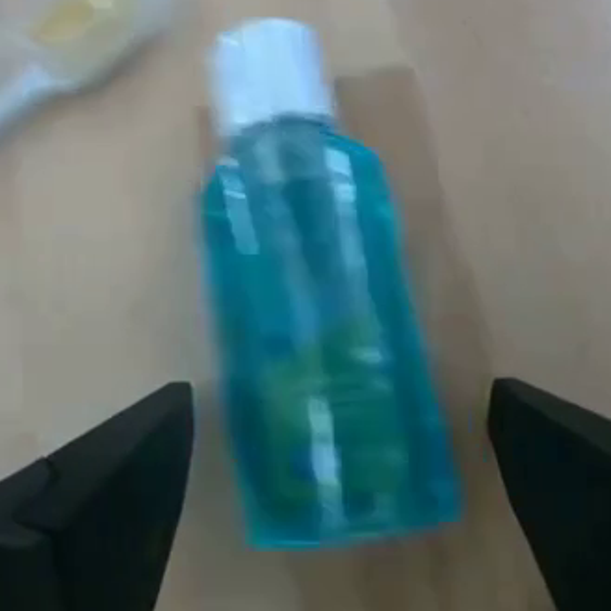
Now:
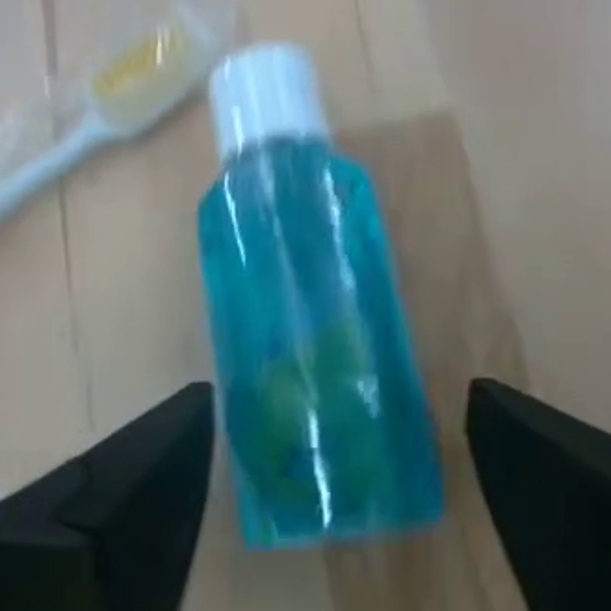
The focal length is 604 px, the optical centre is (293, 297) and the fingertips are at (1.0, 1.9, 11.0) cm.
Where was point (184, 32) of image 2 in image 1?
out of view
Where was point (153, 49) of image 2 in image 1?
out of view
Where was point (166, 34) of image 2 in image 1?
out of view
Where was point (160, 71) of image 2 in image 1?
[107, 18]
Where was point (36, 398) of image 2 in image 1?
out of view
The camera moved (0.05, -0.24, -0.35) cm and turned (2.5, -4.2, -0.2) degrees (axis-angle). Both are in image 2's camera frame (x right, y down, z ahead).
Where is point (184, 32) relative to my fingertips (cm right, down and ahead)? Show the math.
Same point in image 1: out of view, so can't triangulate
Depth by eye ≈ 13.3 cm
Right of the camera = (x - centre x) · depth / focal length = (184 - 293) · 13.3 / 604 = -2.4 cm
Down from the camera = (y - centre y) · depth / focal length = (32 - 297) · 13.3 / 604 = -5.8 cm
From the fingertips = (right, down, depth) - fingertips = (-2.4, -5.8, 13.3) - (1.0, 1.9, 11.0) = (-3.4, -7.7, 2.3) cm
Is that point where the fingertips would close? no
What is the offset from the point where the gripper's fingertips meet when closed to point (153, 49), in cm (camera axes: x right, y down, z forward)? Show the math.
Same point in image 1: out of view, so can't triangulate
Depth by eye ≈ 12.9 cm
Right of the camera = (x - centre x) · depth / focal length = (153 - 293) · 12.9 / 604 = -3.0 cm
Down from the camera = (y - centre y) · depth / focal length = (49 - 297) · 12.9 / 604 = -5.3 cm
From the fingertips = (right, down, depth) - fingertips = (-3.0, -5.3, 12.9) - (1.0, 1.9, 11.0) = (-4.0, -7.2, 1.9) cm
Is that point where the fingertips would close? no
